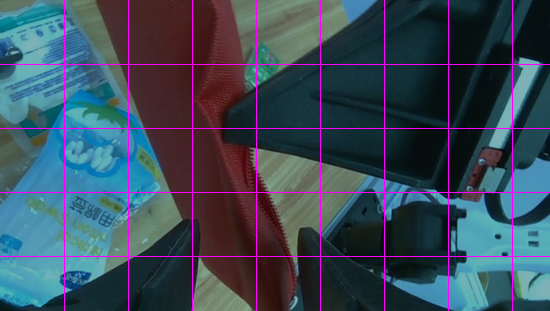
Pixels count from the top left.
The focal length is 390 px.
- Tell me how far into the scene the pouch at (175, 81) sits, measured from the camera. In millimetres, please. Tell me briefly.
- I'd say 153 mm.
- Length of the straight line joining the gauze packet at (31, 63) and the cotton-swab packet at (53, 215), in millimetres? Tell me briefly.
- Around 115 mm, point to point.
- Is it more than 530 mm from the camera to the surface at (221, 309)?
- No.
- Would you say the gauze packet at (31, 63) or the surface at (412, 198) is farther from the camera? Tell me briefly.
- The surface at (412, 198), I'd say.
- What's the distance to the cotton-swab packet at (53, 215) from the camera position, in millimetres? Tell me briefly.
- The camera is 255 mm from the cotton-swab packet at (53, 215).
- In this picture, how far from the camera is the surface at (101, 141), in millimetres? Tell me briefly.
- About 281 mm from the camera.
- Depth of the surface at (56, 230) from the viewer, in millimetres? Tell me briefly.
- Looks like 254 mm.
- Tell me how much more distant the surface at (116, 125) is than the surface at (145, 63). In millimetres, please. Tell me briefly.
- It's 123 mm farther away.
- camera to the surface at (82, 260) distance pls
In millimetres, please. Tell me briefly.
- It's 258 mm away.
